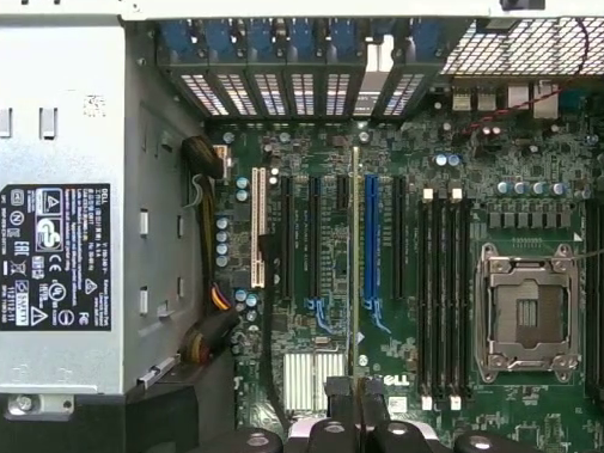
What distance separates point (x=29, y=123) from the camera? Measured from the camera, point (x=29, y=123) is 0.211 m away.
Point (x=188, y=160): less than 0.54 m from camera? yes
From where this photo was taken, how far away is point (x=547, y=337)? Measured from the camera, point (x=547, y=337) is 0.340 m away.
